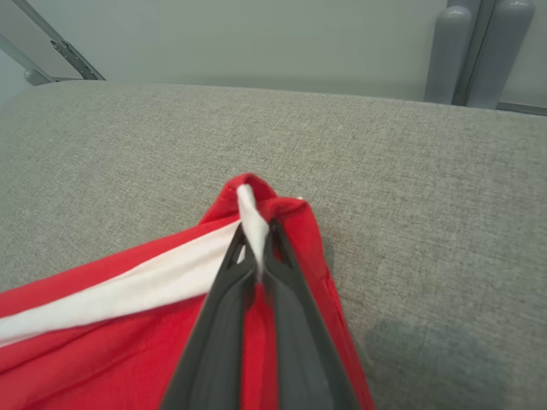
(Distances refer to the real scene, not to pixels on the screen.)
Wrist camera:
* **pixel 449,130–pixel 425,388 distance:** 0.116 meters
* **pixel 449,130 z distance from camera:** 0.145 meters
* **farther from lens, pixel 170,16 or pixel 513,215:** Pixel 170,16
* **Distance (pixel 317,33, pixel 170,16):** 0.289 meters
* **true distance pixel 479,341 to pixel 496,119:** 0.104 meters
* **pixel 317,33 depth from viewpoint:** 0.426 meters
